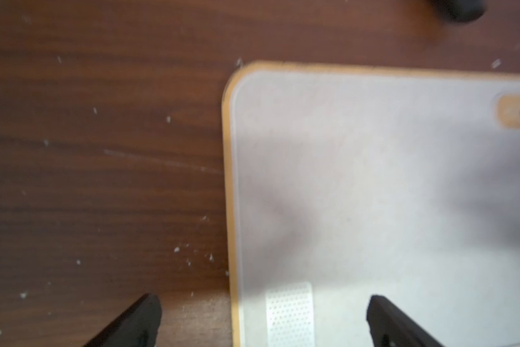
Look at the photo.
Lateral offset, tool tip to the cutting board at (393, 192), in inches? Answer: 3.5 in right
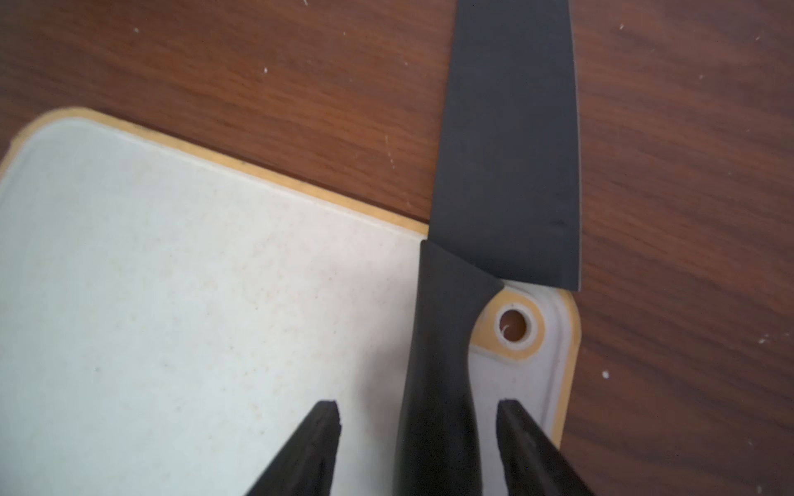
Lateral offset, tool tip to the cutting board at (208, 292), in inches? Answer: 3.5 in left
